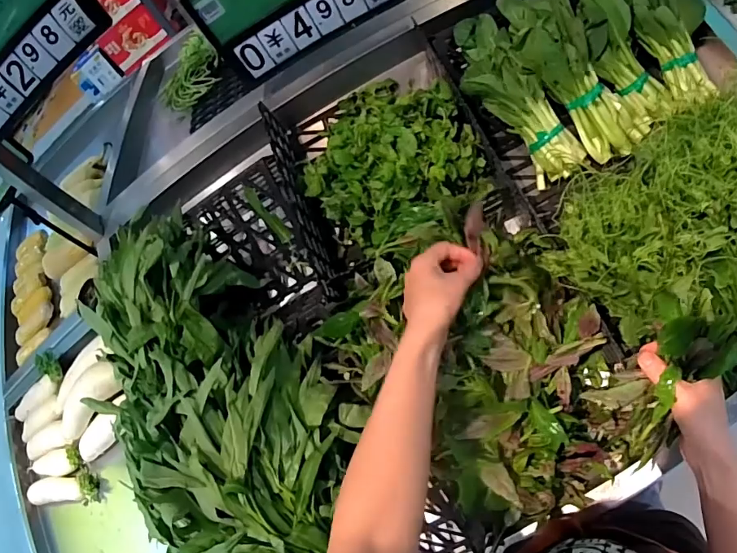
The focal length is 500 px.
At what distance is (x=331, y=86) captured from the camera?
778mm

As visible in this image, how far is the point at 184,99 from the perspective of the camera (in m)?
1.022

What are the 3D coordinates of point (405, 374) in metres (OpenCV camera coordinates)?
(0.030, 0.086, 0.440)

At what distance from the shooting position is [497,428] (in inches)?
20.51

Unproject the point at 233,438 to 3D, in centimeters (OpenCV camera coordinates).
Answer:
(-16.3, 17.9, 53.5)

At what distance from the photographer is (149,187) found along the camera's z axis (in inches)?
32.80

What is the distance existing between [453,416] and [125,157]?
34.43 inches

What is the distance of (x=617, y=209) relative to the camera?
45.7 cm

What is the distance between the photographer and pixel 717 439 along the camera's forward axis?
0.338m

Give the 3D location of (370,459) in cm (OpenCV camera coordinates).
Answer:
(-0.6, 15.2, 40.6)

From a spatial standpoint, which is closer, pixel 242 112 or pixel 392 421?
pixel 392 421

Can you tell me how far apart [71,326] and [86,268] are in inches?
5.19

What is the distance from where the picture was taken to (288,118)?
809 mm

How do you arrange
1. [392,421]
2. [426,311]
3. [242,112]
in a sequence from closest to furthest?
[392,421] → [426,311] → [242,112]

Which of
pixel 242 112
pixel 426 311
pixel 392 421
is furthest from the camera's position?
pixel 242 112

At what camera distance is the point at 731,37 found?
0.547 metres

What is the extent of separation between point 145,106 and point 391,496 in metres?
1.075

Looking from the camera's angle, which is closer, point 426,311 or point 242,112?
point 426,311

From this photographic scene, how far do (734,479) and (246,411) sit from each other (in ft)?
1.642

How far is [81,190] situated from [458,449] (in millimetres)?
1021

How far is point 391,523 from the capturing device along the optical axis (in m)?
0.374

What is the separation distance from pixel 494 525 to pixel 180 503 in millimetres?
391
